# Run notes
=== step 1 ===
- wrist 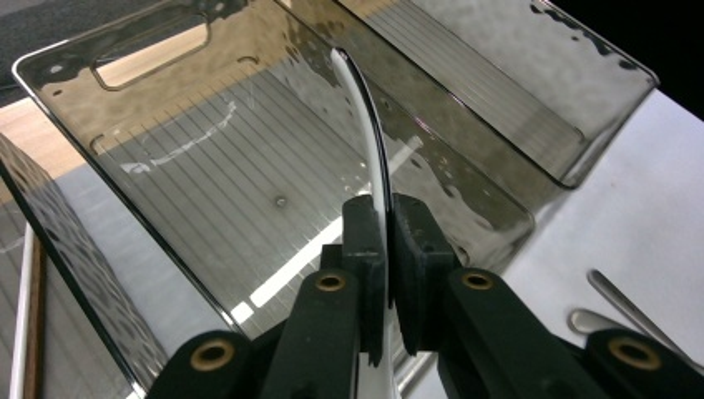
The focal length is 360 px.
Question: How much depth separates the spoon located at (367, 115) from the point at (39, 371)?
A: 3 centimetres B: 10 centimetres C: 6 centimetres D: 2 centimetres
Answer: B

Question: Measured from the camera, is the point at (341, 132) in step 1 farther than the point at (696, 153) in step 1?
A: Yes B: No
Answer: B

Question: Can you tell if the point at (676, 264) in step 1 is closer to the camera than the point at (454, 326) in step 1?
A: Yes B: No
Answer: B

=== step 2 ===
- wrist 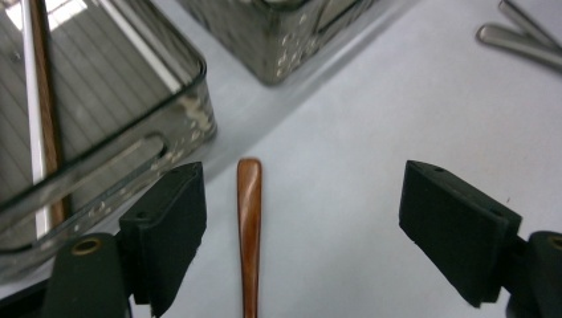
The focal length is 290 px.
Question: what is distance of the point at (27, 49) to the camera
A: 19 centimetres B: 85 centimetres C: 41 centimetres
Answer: A

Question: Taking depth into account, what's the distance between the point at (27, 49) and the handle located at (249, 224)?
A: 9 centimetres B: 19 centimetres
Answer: B

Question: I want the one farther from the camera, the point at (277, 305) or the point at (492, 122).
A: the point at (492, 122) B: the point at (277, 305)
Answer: A

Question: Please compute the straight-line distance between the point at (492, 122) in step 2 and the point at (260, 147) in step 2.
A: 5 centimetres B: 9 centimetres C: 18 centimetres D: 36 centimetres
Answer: C

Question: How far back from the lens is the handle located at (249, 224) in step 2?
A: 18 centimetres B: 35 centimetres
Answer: A

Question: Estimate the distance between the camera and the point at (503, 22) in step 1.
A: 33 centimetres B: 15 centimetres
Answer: A

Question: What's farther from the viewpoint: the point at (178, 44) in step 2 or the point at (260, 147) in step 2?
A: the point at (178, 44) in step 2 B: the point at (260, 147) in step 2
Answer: B

